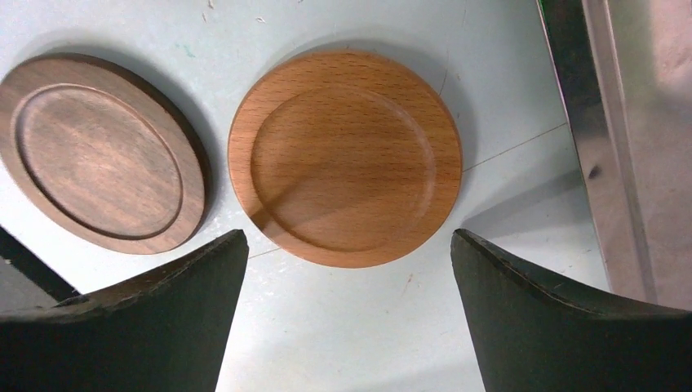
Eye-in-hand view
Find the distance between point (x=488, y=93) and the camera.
About 120 millimetres.

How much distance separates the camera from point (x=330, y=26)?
About 115 millimetres.

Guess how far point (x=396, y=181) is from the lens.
About 134 millimetres.

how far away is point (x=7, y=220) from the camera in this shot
About 174 millimetres.

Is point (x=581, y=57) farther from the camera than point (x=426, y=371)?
No.

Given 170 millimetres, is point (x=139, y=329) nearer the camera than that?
Yes.

